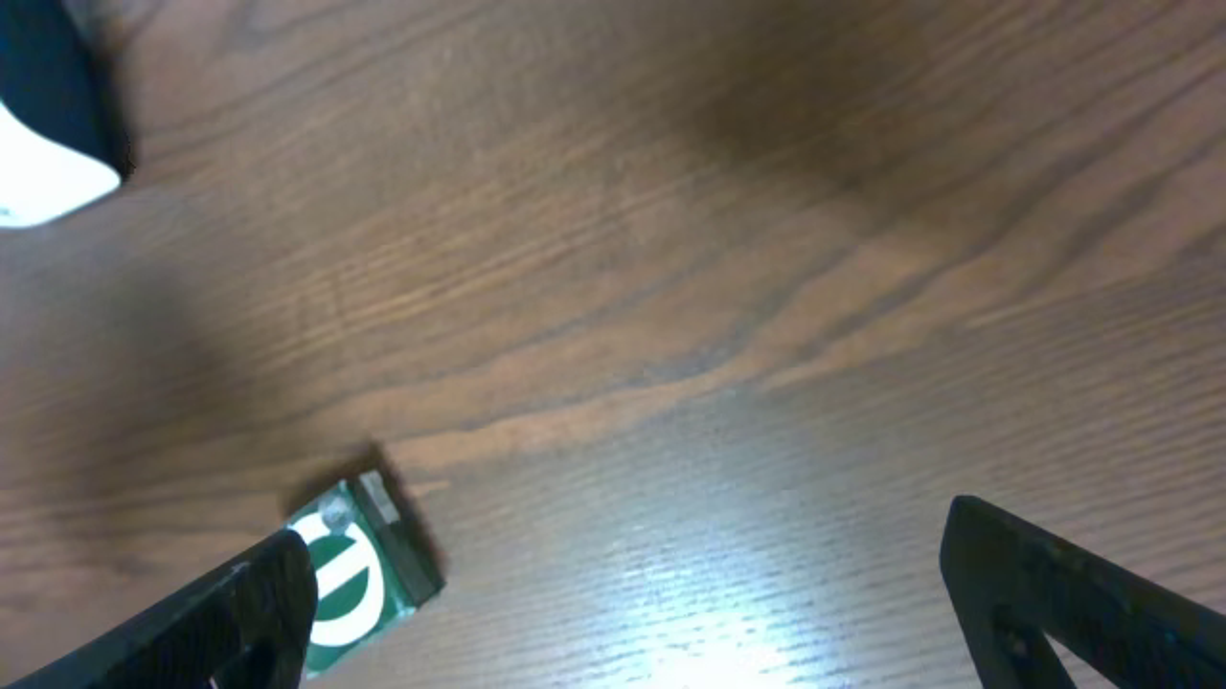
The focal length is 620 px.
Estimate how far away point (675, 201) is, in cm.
24.7
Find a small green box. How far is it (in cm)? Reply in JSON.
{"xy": [376, 575], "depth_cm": 25.7}
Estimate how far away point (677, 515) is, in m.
0.247
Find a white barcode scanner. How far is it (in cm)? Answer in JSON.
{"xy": [66, 163], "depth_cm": 30.2}
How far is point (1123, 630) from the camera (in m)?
0.062
